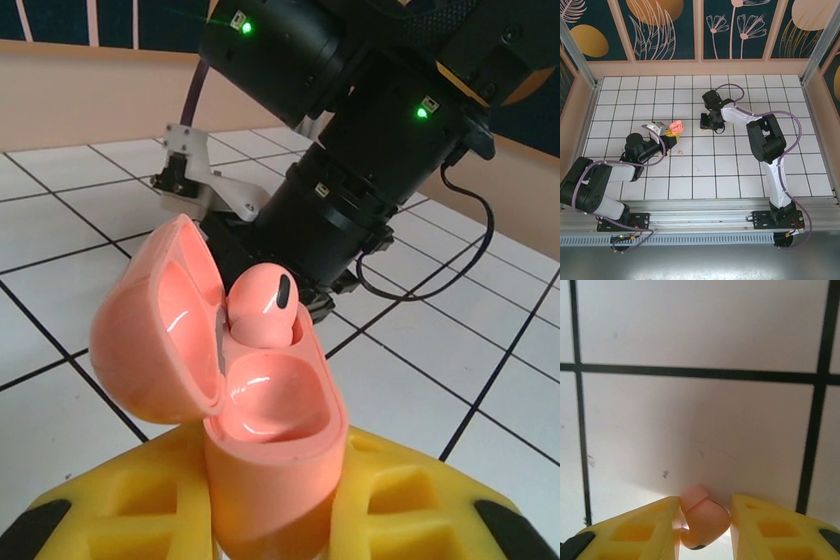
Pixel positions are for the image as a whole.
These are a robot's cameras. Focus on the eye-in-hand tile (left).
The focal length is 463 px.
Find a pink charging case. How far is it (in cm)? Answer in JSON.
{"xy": [269, 450], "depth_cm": 6.1}
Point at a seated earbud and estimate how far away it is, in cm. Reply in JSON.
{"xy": [260, 305], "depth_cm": 8.9}
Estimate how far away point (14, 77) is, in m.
0.459
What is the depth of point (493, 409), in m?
0.338
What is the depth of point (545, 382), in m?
0.381
